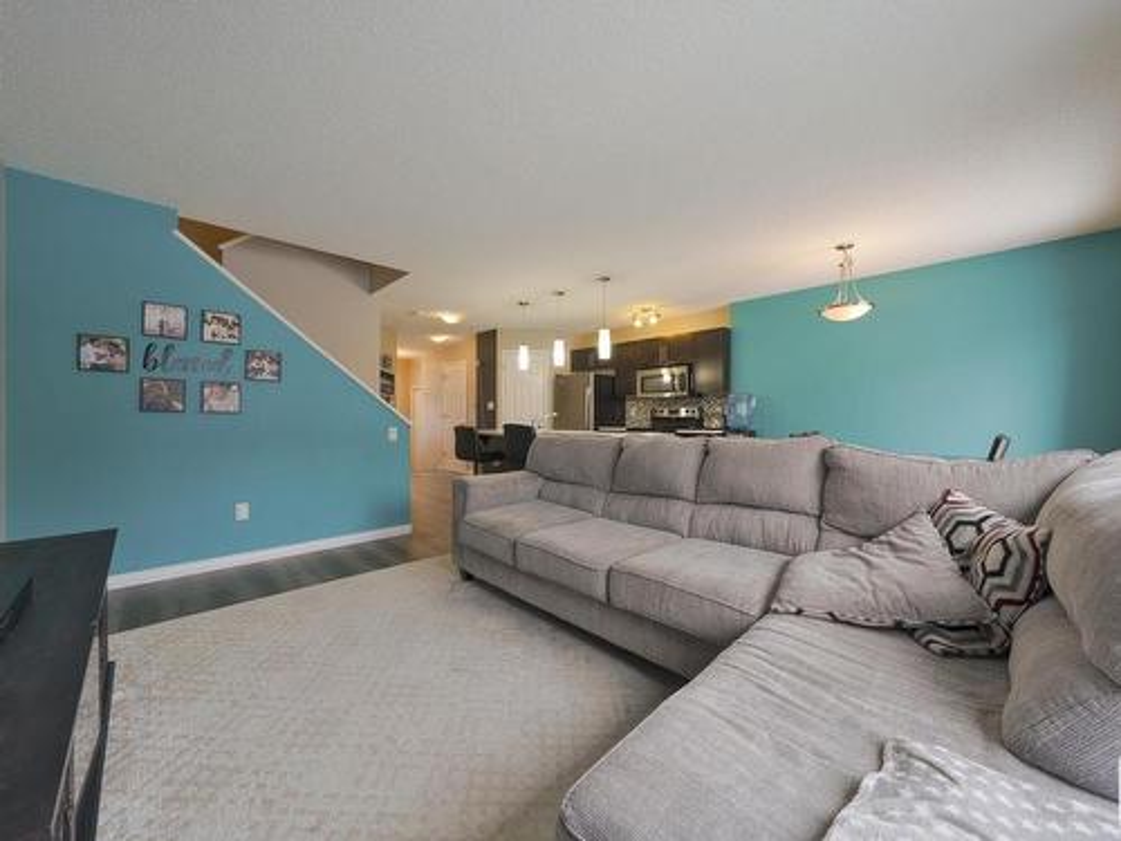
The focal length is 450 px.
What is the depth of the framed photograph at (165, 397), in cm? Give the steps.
Edge pixels: (139, 395), (186, 395)
Physical size: about 30.9 cm
Size in pixels = 186 - 139 = 47 px
Distance = focal length * physical size / size in pixels = 450 * 30.9 / 47 = 295.9 cm
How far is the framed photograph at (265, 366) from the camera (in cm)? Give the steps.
Edge pixels: (244, 366), (282, 366)
Physical size: about 28.4 cm
Size in pixels = 282 - 244 = 38 px
Distance = focal length * physical size / size in pixels = 450 * 28.4 / 38 = 336.3 cm
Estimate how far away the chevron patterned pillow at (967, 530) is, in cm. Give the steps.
Edge pixels: (1003, 516), (960, 571)
Physical size: about 24.2 cm
Size in pixels = sqrt((1003 - 960)^2 + (571 - 516)^2) = 70 px
Distance = focal length * physical size / size in pixels = 450 * 24.2 / 70 = 155.6 cm
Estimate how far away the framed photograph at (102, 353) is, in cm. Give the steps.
Edge pixels: (76, 353), (129, 353)
Physical size: about 32.6 cm
Size in pixels = 129 - 76 = 53 px
Distance = focal length * physical size / size in pixels = 450 * 32.6 / 53 = 276.8 cm
